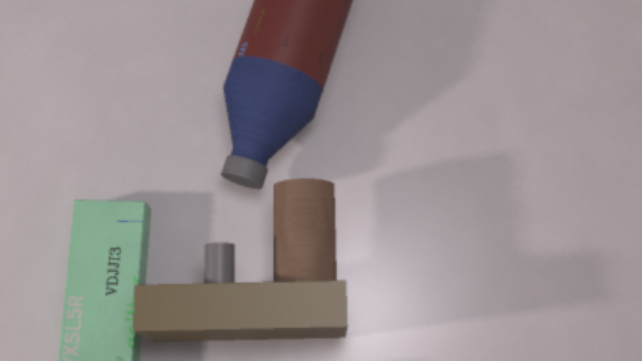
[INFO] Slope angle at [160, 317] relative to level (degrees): 0
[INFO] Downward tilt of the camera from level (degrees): 77
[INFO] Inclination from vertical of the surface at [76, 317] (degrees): 90
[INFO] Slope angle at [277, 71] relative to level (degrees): 6
